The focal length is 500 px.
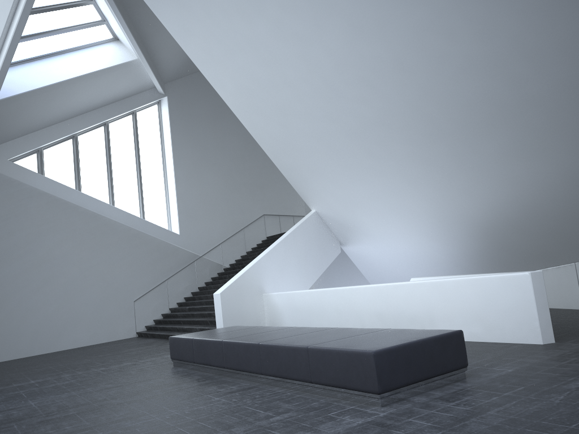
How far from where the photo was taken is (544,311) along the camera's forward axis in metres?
7.60

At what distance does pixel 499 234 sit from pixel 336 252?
7410 millimetres

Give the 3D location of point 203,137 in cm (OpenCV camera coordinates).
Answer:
(-381, -351, 2218)

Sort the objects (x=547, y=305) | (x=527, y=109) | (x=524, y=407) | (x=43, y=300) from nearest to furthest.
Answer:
(x=524, y=407) → (x=547, y=305) → (x=527, y=109) → (x=43, y=300)

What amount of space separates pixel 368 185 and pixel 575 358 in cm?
805

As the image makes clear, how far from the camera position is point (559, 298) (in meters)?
11.8

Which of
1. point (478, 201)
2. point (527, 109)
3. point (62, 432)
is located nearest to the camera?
point (62, 432)

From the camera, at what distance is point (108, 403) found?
22.7 ft

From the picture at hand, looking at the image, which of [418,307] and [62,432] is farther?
[418,307]

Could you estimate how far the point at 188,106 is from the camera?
21795mm

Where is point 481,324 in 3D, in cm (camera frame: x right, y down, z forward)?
(321, 179, 839)

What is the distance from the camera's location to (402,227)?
48.7 ft

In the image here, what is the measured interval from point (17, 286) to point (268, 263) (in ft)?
25.3

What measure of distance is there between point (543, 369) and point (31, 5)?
12.7m

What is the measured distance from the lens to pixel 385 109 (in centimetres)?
1045

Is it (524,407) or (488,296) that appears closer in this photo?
(524,407)

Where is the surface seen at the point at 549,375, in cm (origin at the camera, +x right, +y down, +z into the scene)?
(292, 178, 562)

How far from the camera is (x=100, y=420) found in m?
5.95

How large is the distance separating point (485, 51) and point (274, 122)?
6.98 meters

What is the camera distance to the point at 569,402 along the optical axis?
15.0 feet

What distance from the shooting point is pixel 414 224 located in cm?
1423

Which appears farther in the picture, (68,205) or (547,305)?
(68,205)

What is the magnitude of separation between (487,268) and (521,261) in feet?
4.72
